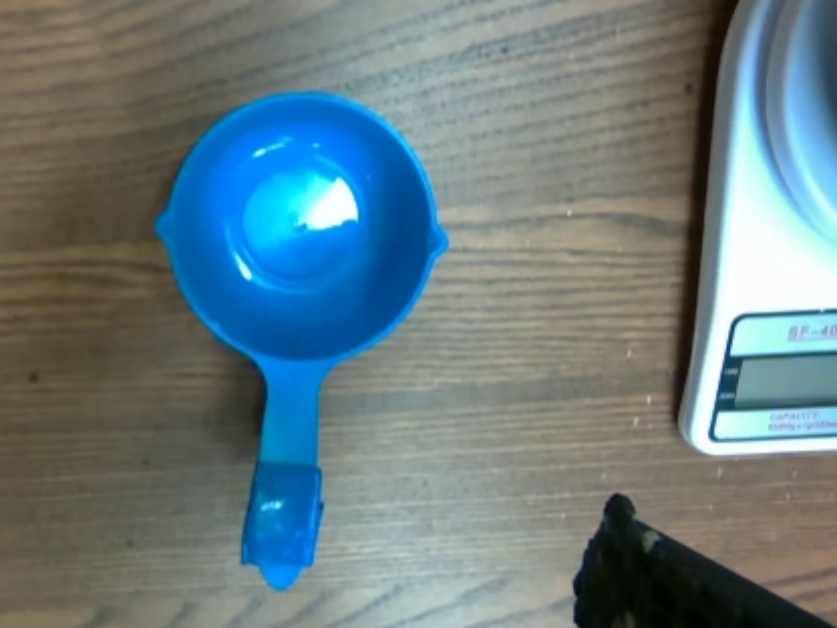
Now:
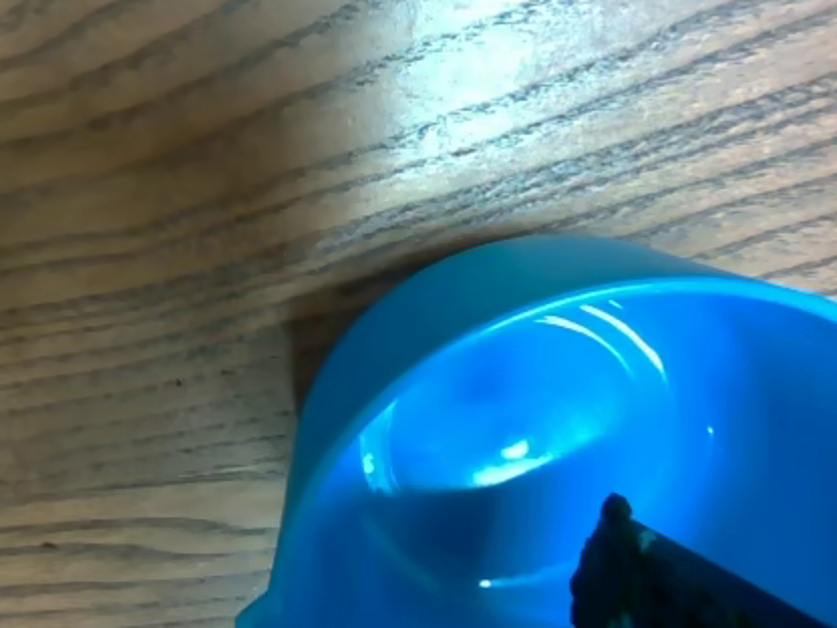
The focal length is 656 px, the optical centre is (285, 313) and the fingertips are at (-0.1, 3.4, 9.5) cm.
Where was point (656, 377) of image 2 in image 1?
[338, 171]
